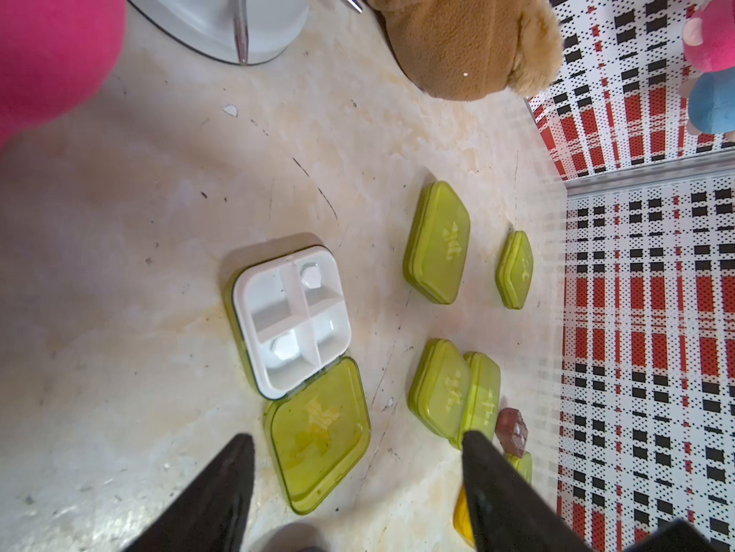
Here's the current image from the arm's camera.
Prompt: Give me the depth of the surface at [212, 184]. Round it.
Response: Roughly 6 inches

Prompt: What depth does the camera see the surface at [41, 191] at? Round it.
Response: Roughly 4 inches

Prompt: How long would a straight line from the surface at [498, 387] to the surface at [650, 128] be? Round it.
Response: Roughly 25 inches

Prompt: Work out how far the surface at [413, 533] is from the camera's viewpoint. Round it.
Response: Roughly 11 inches

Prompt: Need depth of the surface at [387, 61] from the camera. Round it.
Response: Roughly 10 inches

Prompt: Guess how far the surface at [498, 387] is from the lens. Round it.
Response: Roughly 15 inches

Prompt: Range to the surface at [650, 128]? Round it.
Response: Roughly 25 inches

